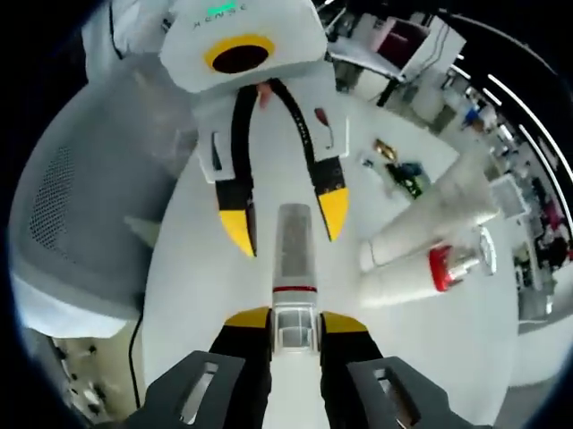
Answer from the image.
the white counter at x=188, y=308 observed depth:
16.8 centimeters.
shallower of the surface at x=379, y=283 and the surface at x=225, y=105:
The surface at x=225, y=105.
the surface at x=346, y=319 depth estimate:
9.3 centimeters.
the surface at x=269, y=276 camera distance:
20.8 centimeters.
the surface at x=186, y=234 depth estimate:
20.3 centimeters.
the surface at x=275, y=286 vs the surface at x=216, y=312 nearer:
The surface at x=275, y=286.
